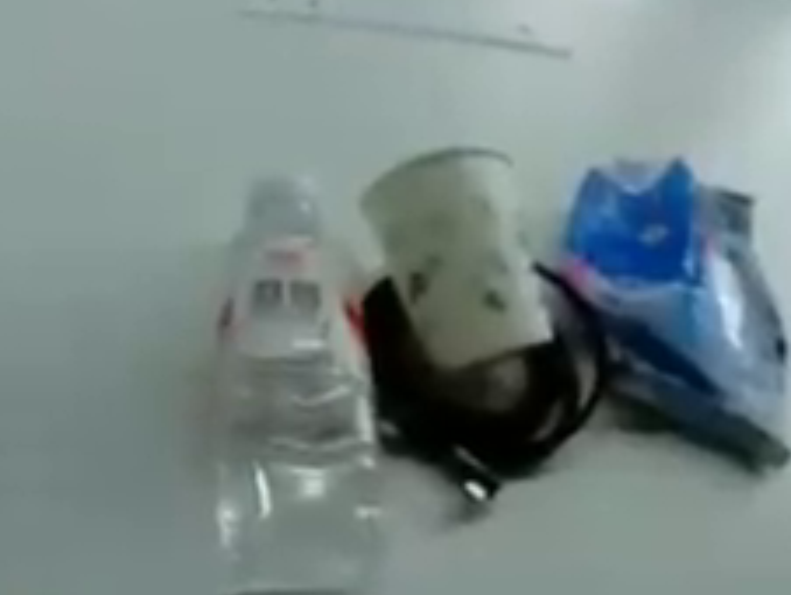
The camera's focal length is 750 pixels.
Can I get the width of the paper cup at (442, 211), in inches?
2.1

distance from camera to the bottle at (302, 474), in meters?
0.270

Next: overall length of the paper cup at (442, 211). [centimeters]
8.3

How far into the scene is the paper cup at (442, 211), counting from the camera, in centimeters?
28.6

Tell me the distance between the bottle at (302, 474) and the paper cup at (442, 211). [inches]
4.5

